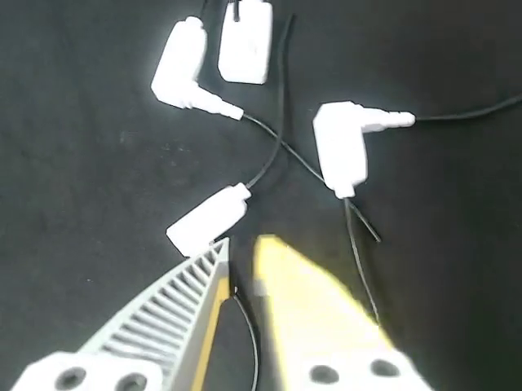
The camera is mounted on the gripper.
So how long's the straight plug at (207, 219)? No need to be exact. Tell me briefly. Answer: It's about 6 cm long.
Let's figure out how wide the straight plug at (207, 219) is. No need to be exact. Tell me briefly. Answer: Approximately 2 cm.
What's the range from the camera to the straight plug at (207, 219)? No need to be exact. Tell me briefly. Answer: I'd say 23 cm.
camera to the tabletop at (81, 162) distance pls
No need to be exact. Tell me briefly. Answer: It's roughly 27 cm from the lens.
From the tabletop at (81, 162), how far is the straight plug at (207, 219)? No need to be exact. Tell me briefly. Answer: Just about 11 cm.
